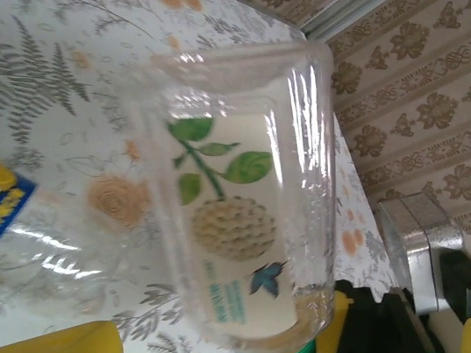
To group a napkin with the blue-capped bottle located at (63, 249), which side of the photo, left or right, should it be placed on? left
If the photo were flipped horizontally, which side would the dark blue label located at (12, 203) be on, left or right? right
